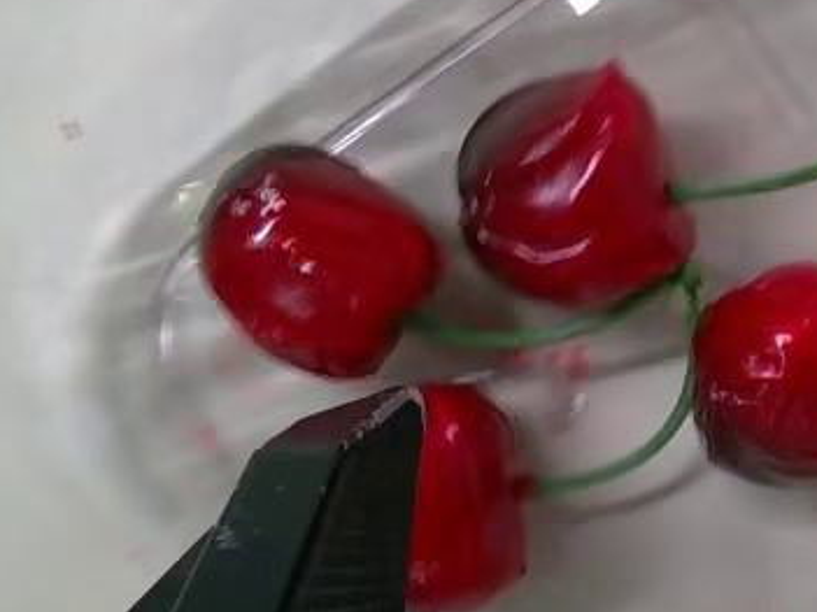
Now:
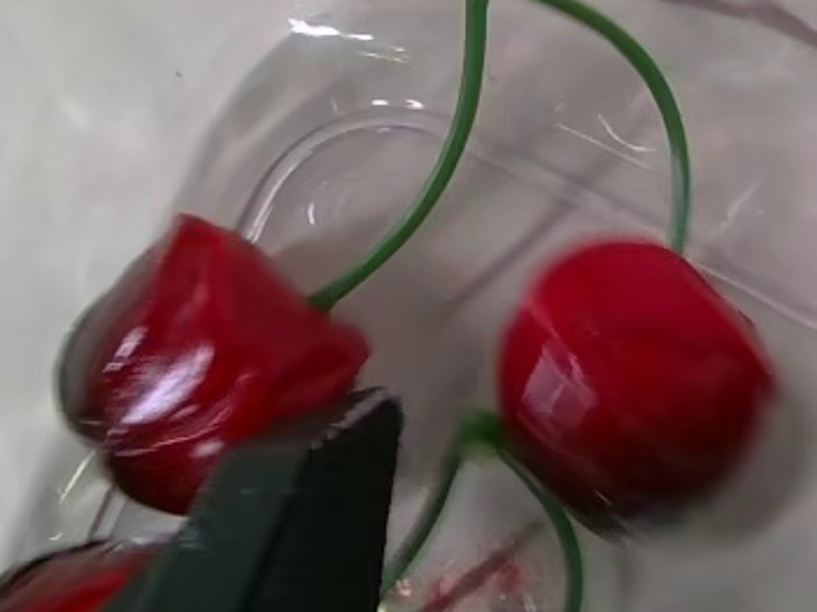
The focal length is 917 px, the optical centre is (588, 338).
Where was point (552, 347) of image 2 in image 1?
moved
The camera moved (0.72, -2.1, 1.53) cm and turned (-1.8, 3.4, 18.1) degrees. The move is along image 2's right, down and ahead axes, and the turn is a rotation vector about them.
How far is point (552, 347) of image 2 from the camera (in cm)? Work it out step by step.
Same point in image 1: it moved, so can't triangulate
Depth ≈ 10.1 cm
